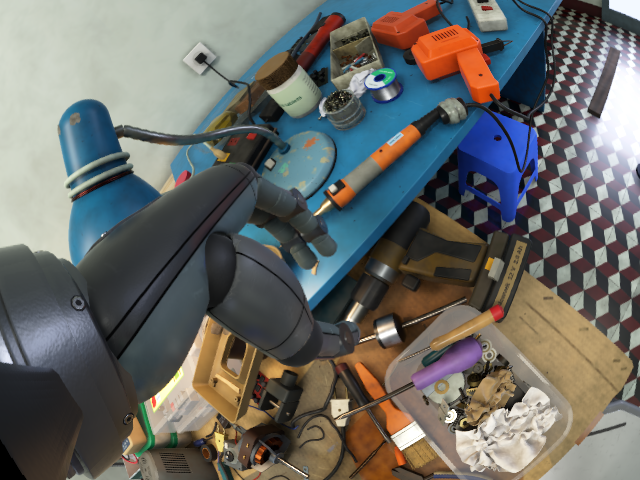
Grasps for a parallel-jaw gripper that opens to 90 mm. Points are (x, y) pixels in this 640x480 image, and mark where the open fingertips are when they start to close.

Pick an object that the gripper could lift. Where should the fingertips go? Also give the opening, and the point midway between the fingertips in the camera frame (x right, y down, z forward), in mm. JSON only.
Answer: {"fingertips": [[421, 309], [427, 330]], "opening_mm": 30, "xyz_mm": [135, 103, 325]}

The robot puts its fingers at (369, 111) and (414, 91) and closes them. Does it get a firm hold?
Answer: No

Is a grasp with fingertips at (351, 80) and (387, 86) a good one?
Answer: No

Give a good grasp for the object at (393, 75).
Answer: [[365, 99], [406, 80]]

